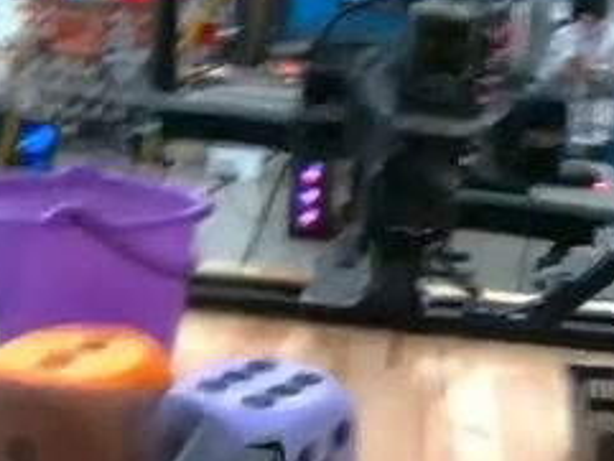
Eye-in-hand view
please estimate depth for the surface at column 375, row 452 52.0 centimeters.
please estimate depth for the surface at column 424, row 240 74.9 centimeters.
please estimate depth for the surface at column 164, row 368 45.9 centimeters.
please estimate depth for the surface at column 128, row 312 55.6 centimeters.
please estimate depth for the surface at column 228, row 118 136.4 centimeters.
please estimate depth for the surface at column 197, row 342 71.5 centimeters.
